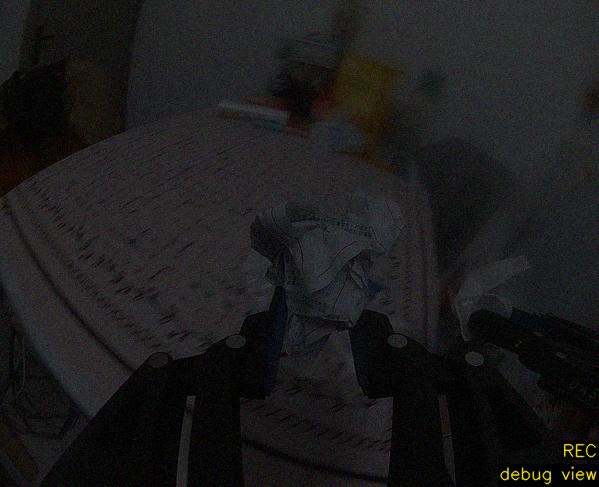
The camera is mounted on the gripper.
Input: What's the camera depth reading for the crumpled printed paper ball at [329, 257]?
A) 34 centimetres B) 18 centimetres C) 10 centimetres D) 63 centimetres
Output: C
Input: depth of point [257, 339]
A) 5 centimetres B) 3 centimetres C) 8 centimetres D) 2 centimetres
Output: C
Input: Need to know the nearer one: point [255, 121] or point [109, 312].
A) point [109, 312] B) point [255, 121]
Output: A
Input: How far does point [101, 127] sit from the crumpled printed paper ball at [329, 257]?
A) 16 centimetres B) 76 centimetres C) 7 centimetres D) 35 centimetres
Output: B
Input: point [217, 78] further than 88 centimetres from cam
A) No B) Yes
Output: B
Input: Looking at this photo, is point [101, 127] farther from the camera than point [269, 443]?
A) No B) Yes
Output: B
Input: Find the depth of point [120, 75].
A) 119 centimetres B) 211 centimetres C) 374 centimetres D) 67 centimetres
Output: A
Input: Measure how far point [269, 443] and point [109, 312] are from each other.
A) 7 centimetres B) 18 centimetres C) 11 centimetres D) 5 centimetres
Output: B
